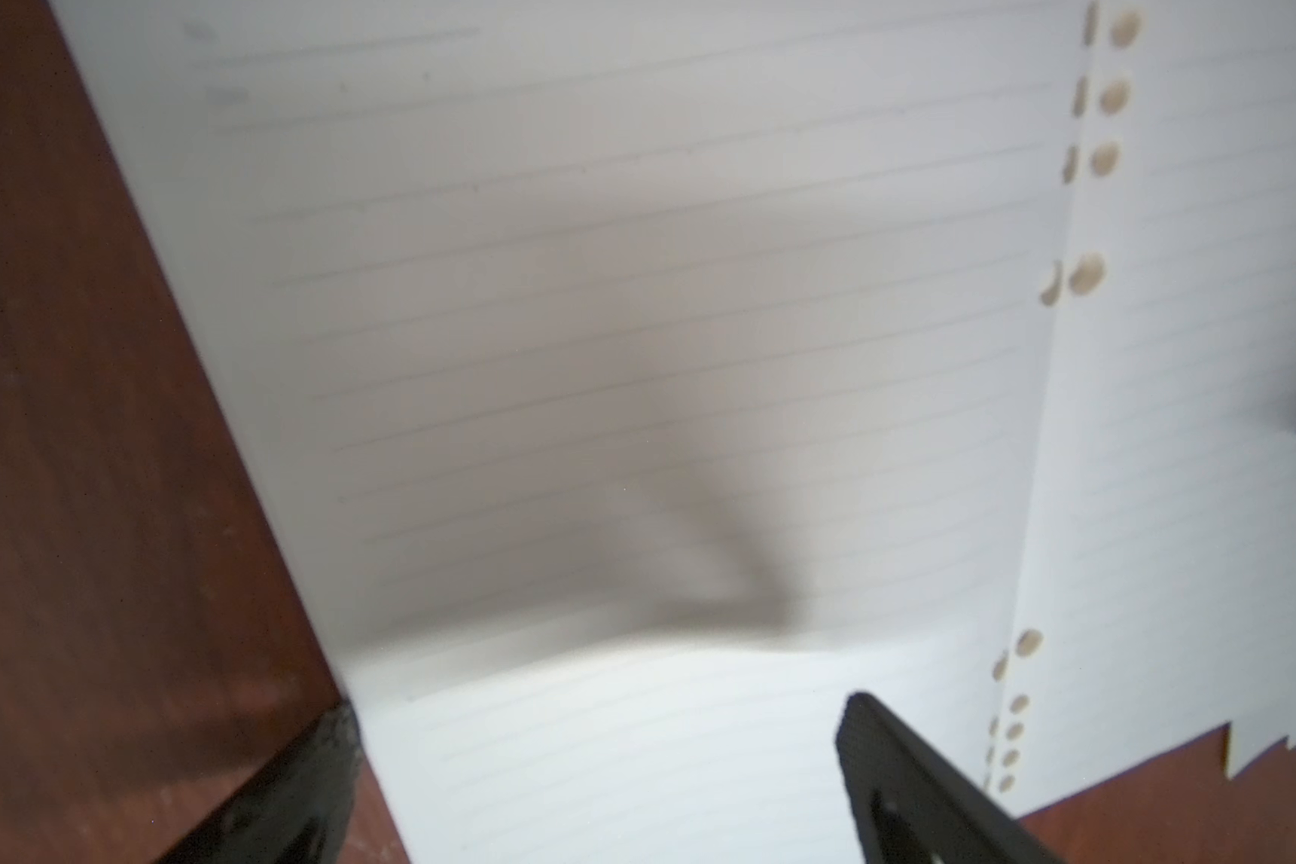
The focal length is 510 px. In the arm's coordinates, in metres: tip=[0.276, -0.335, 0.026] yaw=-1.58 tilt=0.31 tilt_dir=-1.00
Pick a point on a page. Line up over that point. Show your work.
Page: at (610, 247)
Spot straight below the gripper: (597, 666)
Offset right in the image ~ 0.003 m
Offset up in the image ~ 0.077 m
Image right, in the arm's axes = (cos(yaw), sin(yaw)) = (cos(-1.58), sin(-1.58)) = (-0.009, -1.000)
Image up, in the arm's axes = (-sin(yaw), cos(yaw)) = (1.000, -0.009)
Move = offset right * image right + offset up * image up = 0.003 * (-0.009, -1.000) + 0.077 * (1.000, -0.009) = (0.077, -0.004) m
New position = tip + move = (0.276, -0.335) + (0.077, -0.004) = (0.353, -0.339) m
Distance to move = sqrt(0.077**2 + (-0.004)**2) = 0.077 m
Lined up before the move (within 0.02 m)? 0.077 >= 0.02, so no
